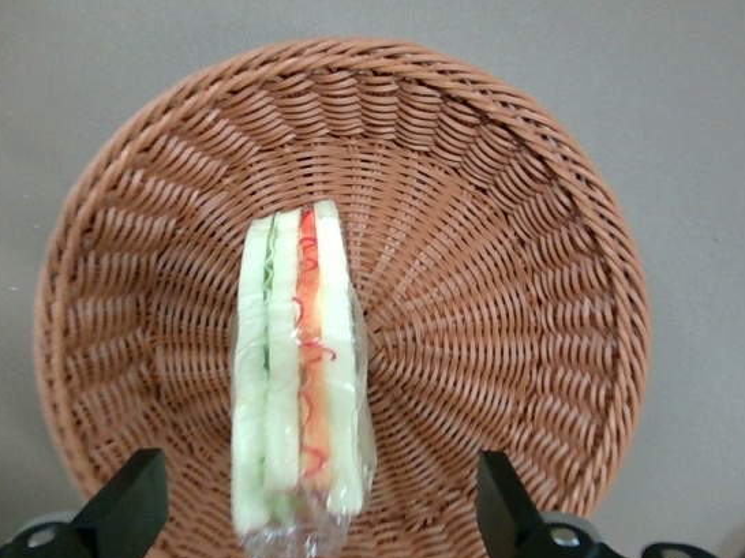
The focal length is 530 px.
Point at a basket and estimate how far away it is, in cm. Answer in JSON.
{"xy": [498, 281], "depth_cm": 29.0}
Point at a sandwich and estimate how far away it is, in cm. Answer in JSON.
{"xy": [296, 379], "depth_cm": 20.4}
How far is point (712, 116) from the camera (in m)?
0.295
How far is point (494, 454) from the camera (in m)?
0.140
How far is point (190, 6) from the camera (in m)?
0.282
